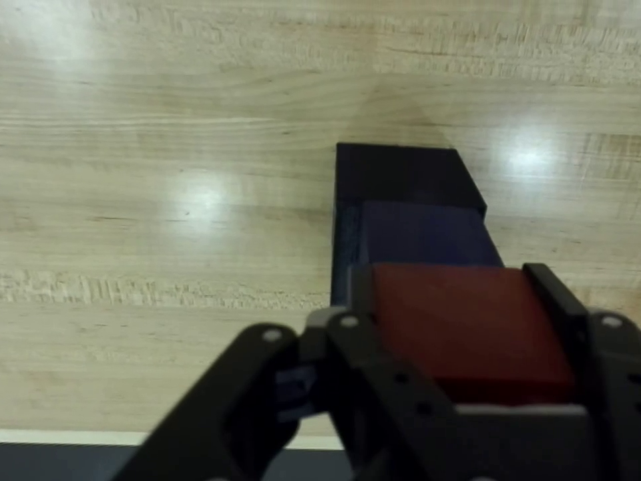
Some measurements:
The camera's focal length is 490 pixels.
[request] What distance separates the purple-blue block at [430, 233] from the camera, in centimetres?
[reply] 19.2
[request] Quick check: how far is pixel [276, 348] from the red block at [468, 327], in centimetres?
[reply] 5.5
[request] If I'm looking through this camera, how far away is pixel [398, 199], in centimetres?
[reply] 21.3
